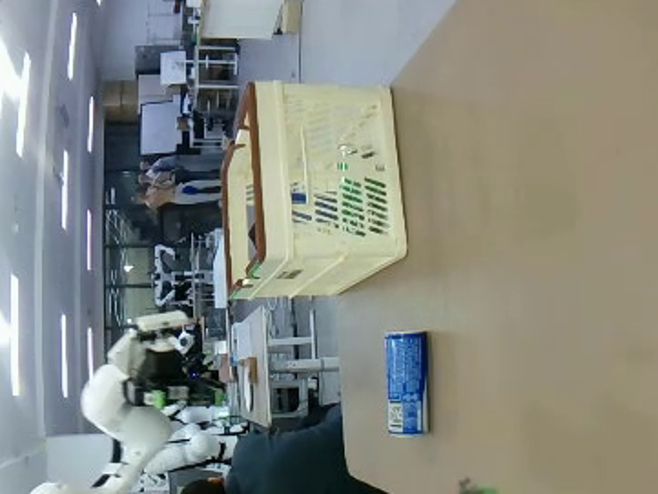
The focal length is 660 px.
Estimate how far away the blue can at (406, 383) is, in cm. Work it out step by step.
Actual span ≈ 13.1 cm
Opposite edges: (406, 332), (406, 434)
Span in pixels = 434 − 332 = 102 px
Depth = focal length × actual span ÷ span in pixels = 660 × 13.1 ÷ 102 = 84.8 cm
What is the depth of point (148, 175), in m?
5.12
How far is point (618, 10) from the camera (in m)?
0.41
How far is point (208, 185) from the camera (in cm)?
523.8
